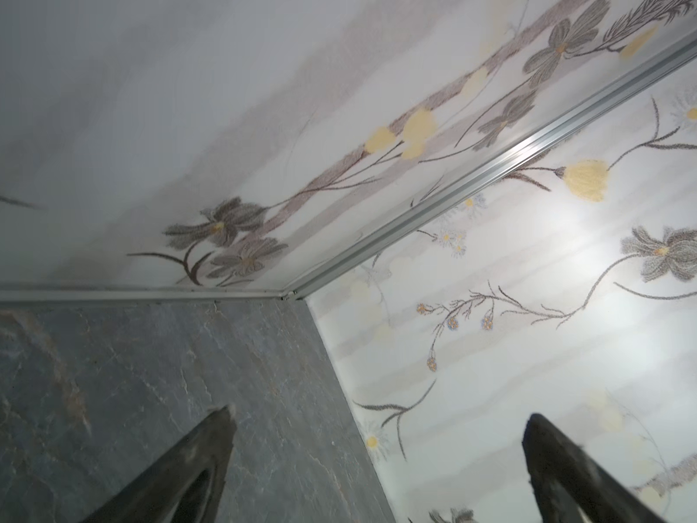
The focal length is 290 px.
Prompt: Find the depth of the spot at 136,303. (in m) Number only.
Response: 0.302

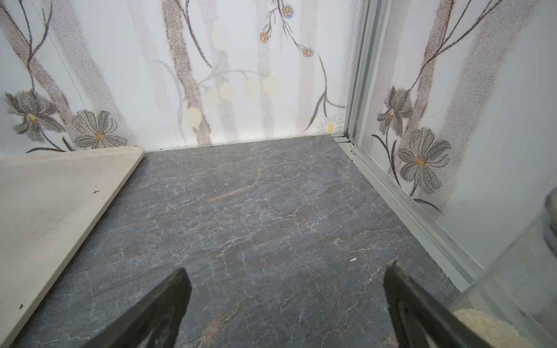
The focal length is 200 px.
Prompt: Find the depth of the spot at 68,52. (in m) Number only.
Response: 0.363

